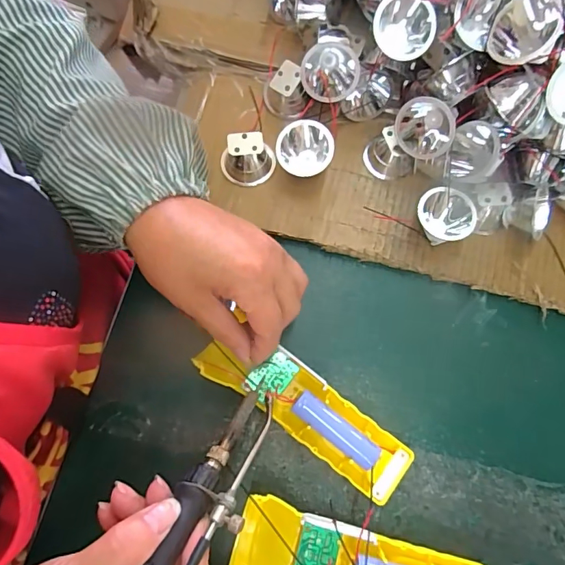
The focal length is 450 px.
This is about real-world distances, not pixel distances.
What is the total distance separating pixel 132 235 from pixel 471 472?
276 millimetres

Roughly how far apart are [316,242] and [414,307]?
0.303 feet

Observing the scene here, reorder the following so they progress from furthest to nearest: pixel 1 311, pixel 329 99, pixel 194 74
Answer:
pixel 194 74, pixel 329 99, pixel 1 311

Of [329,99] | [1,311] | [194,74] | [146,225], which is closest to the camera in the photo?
[1,311]

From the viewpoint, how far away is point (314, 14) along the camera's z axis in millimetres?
375

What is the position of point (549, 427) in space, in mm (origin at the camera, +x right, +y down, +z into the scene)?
(198, 107, 317)

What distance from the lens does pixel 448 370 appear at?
33.3cm

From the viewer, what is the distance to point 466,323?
0.341 metres

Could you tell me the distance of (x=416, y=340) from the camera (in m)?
0.339

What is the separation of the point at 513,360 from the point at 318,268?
16.7 cm

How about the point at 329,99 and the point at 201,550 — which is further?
the point at 329,99

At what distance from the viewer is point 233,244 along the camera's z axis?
254 millimetres

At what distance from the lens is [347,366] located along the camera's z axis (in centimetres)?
33.2

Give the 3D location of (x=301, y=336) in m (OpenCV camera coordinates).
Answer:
(0.015, 0.042, 0.338)

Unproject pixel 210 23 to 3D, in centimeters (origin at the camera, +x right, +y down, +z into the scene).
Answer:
(-6.2, -22.8, 41.0)

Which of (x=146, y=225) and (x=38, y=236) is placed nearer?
(x=38, y=236)

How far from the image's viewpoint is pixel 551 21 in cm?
28.0

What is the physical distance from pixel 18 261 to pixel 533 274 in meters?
0.341

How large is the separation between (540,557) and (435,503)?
7.8 centimetres

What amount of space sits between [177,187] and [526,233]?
10.50 inches

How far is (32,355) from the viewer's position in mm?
216

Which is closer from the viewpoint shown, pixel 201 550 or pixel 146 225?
pixel 201 550

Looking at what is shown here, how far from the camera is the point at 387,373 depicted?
1.088 feet
